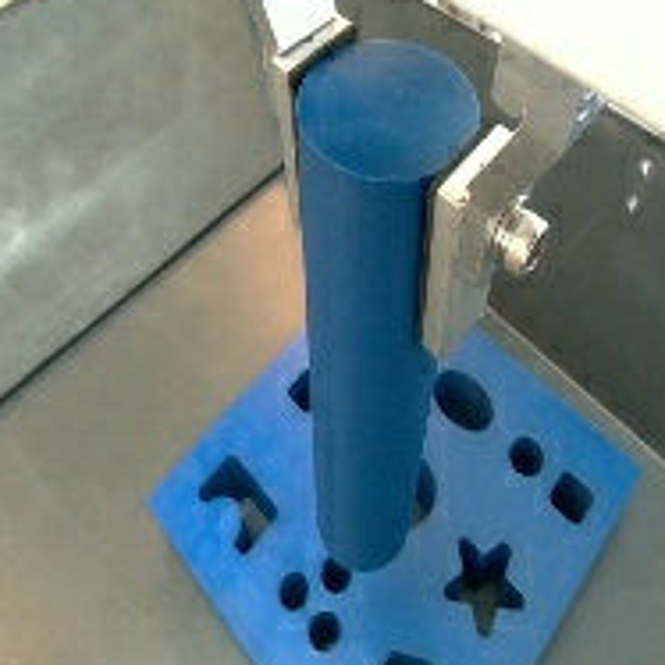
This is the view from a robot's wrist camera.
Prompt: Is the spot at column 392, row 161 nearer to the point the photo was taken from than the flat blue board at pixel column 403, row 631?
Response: yes

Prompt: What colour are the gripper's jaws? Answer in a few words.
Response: Silver grey

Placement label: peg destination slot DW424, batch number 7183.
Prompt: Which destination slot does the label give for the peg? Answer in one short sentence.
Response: The label gives slot DW424 for the peg.

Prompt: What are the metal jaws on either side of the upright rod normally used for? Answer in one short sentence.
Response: They are used to grip and hold objects.

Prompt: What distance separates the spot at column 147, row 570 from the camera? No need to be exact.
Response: about 394 mm

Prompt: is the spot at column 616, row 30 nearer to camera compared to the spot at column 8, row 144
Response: yes

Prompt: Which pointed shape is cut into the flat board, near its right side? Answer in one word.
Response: Star

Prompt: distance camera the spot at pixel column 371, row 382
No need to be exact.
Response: about 147 mm

